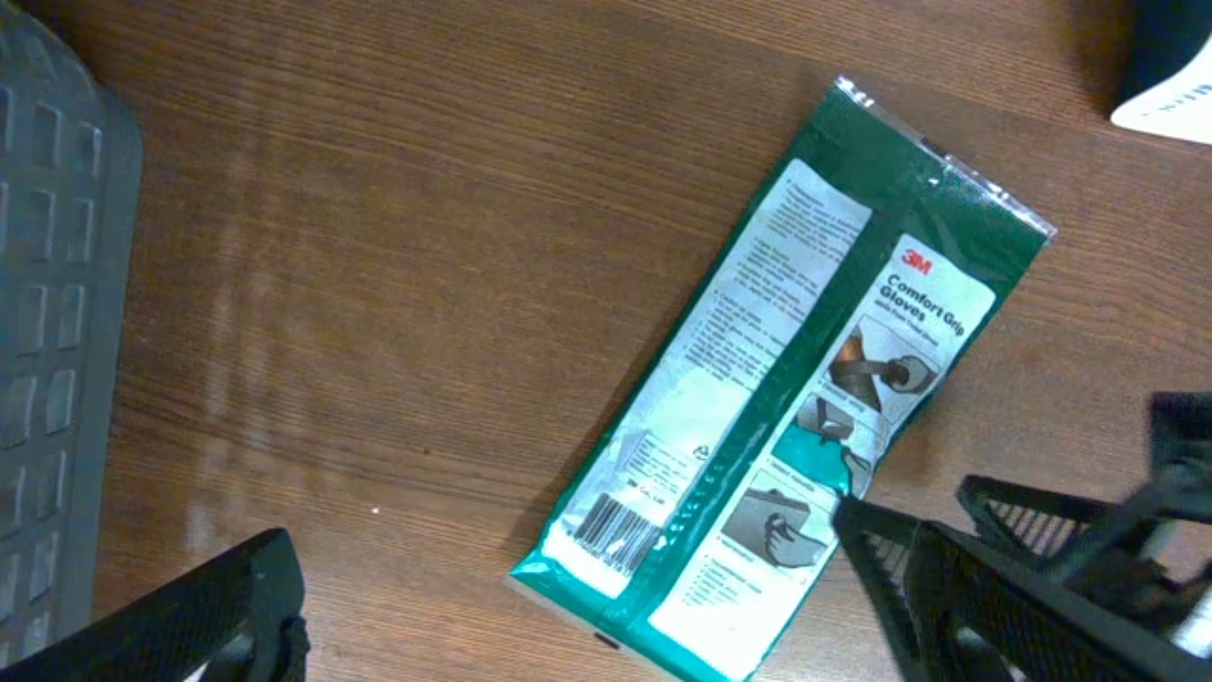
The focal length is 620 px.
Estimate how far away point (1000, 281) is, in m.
0.32
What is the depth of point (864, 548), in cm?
24.9
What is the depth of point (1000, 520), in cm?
29.3
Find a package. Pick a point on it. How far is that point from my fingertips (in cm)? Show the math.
Where the fingertips would meet: at (602, 559), depth: about 9.5 cm
Package: at (881, 249), depth: about 32.0 cm
Forward = object depth - fingertip depth = 32.0 - 9.5 = 22.5 cm
Right of the fingertips: about 14.4 cm
Down from the fingertips: about -8.2 cm
Total distance = sqrt(forward^2 + right^2 + down^2) = sqrt(22.5^2 + 14.4^2 + (-8.2)^2) = 27.9 cm
